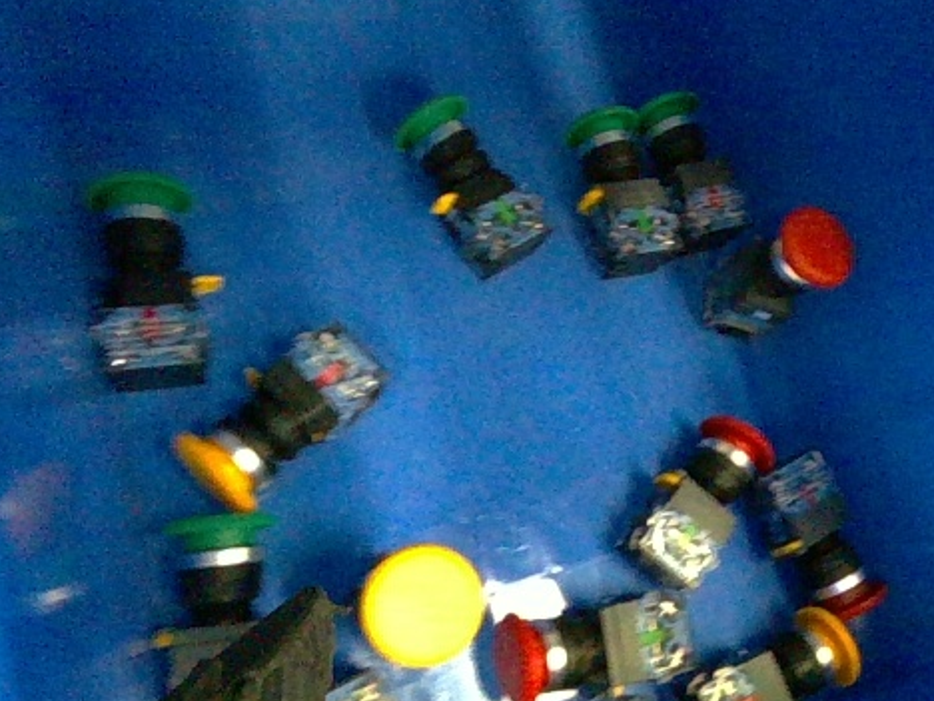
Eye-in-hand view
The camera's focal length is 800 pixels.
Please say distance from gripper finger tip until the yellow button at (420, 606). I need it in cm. 17.8 cm.
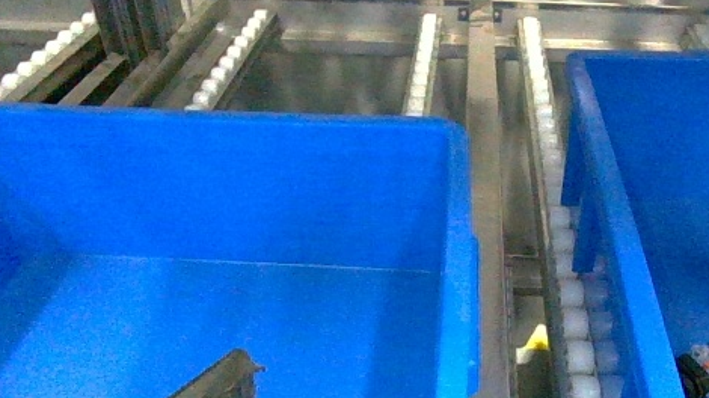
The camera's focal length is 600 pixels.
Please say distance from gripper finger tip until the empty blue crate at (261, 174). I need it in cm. 43.3 cm.
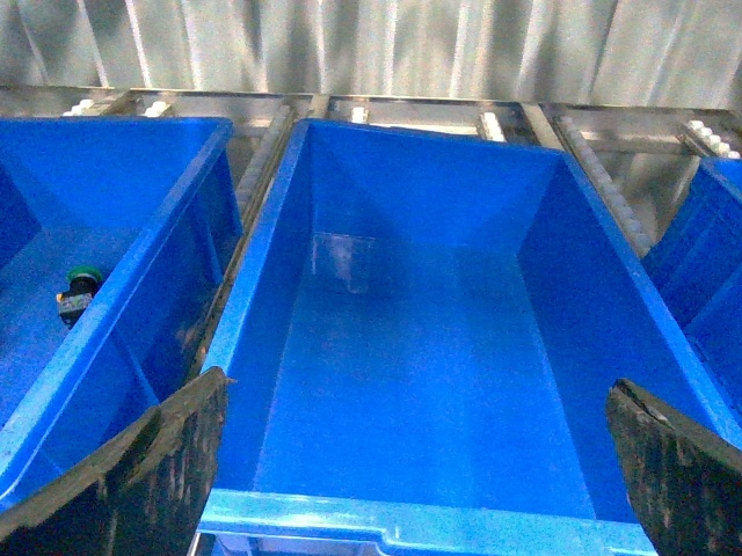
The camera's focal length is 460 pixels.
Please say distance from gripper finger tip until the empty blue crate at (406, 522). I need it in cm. 14.8 cm.
